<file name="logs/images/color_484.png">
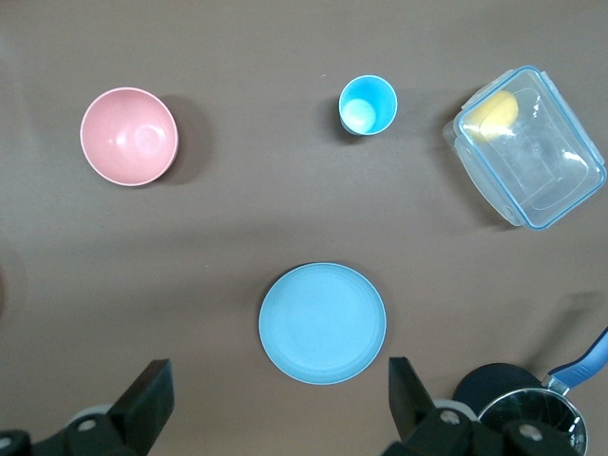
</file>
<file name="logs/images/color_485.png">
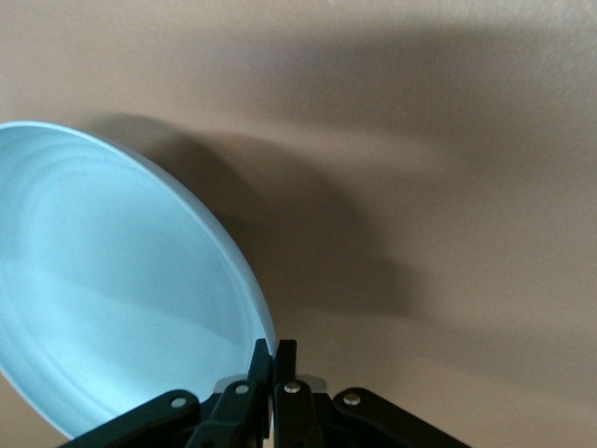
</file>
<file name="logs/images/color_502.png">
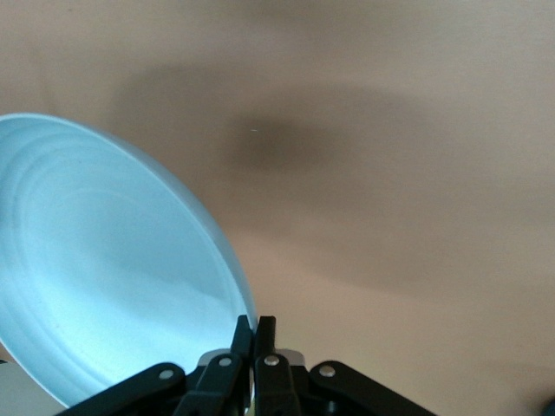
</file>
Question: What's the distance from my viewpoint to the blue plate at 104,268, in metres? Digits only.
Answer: 0.200

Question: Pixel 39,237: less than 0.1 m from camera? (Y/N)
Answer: N

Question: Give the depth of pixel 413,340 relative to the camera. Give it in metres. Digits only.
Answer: 0.402

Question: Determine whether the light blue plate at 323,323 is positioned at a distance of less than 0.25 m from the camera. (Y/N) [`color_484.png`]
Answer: N

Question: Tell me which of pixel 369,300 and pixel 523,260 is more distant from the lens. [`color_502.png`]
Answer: pixel 369,300

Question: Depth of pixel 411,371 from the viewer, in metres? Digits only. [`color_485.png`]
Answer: 0.193

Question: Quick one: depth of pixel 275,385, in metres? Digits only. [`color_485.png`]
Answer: 0.121

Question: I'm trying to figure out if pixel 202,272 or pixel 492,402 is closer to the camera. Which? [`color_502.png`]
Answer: pixel 202,272

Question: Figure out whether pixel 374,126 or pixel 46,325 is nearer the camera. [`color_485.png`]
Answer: pixel 374,126

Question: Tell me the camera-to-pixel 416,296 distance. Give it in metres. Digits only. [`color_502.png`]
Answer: 0.360

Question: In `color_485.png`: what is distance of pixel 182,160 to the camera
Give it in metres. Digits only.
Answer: 0.192

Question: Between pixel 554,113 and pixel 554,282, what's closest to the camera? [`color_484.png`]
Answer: pixel 554,113

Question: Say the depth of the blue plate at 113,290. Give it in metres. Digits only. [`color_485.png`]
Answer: 0.196

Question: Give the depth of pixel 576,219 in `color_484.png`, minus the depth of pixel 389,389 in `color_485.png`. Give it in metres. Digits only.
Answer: 0.379

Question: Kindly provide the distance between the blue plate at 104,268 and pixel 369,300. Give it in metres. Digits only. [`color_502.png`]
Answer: 0.284

